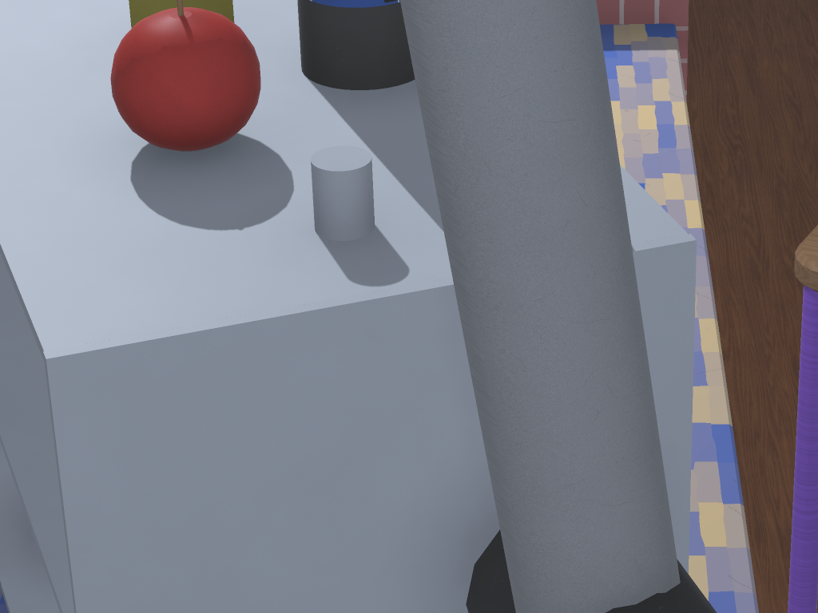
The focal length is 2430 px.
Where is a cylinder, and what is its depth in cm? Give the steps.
Pixel: (343, 193)
Edge pixels: (340, 146), (344, 240)
Size in pixels = √((344 - 340)² + (240 - 146)²) = 94 px
Actual size ≈ 3.8 cm
Distance = focal length · actual size / size in pixels = 2430 · 3.8 / 94 = 98.2 cm
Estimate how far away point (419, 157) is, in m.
1.039
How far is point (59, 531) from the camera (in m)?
1.055
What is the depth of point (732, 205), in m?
3.338
